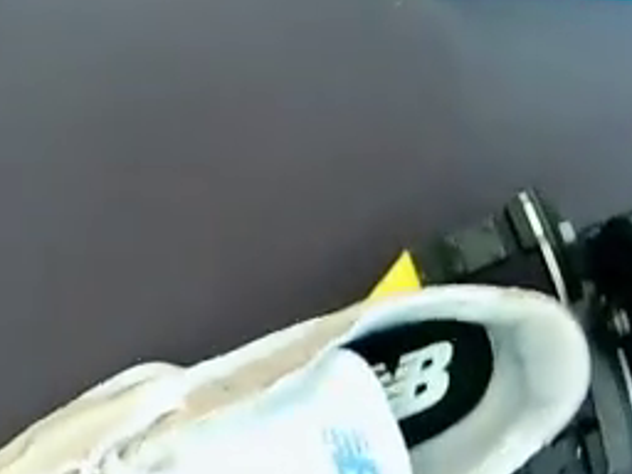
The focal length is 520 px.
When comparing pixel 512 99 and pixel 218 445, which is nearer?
pixel 218 445

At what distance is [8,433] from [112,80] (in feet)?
0.714

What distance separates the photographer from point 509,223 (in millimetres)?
230

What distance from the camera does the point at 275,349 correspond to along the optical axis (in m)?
0.185

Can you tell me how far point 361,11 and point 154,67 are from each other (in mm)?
150

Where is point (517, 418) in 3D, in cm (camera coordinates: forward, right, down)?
(19.5, 8.5, 7.0)

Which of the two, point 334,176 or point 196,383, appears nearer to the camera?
point 196,383

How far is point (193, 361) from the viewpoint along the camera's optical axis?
25.0cm

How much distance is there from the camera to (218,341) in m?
0.256

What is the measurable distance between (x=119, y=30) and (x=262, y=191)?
152 mm

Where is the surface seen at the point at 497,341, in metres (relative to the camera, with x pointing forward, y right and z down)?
(0.226, 0.084, 0.044)

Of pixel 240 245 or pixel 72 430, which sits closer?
pixel 72 430

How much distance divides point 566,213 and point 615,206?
5.3 cm

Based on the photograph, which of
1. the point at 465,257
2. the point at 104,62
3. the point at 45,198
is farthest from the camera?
the point at 104,62

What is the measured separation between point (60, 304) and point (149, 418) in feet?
0.368

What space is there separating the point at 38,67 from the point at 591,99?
15.79 inches

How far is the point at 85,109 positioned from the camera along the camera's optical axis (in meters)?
0.289

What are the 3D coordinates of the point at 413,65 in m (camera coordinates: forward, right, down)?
(0.340, 0.069, -0.117)

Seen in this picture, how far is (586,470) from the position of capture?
0.194 meters

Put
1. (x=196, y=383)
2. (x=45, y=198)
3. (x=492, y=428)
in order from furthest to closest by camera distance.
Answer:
(x=45, y=198) → (x=492, y=428) → (x=196, y=383)

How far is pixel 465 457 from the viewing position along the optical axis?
0.194m

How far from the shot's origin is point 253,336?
26.0 centimetres

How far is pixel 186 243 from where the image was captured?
271mm
